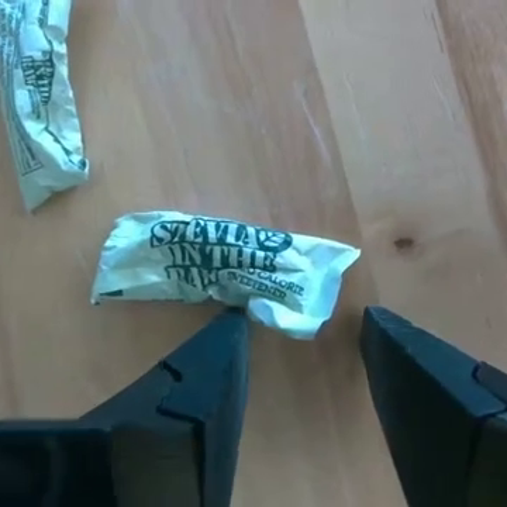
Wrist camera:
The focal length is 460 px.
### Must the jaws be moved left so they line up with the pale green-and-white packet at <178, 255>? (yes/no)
yes

